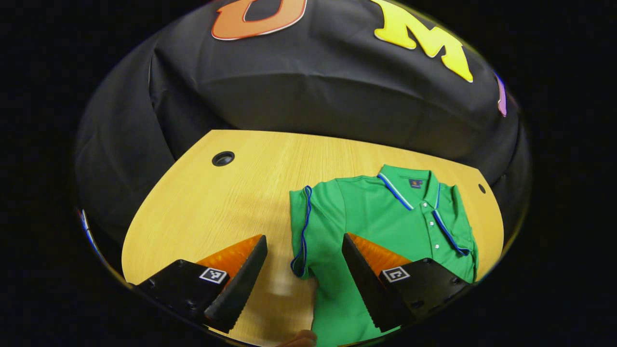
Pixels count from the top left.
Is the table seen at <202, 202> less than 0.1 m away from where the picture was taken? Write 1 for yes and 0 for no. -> 0
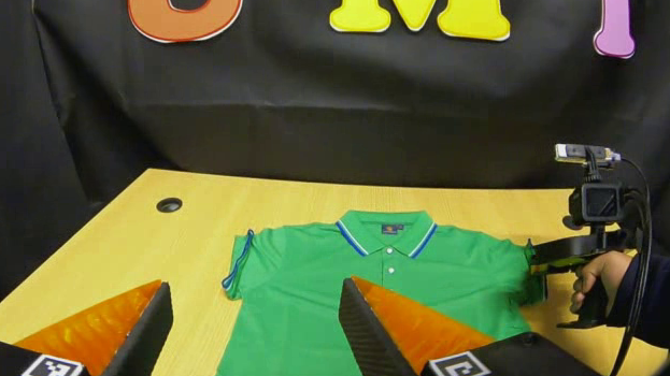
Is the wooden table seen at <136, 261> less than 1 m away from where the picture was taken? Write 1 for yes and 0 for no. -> 1
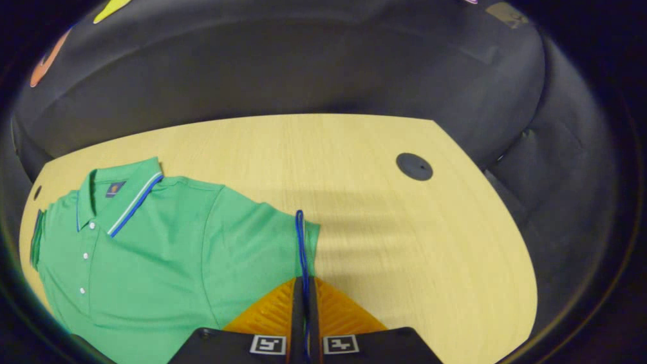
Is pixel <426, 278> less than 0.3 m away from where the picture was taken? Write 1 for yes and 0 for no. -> 1
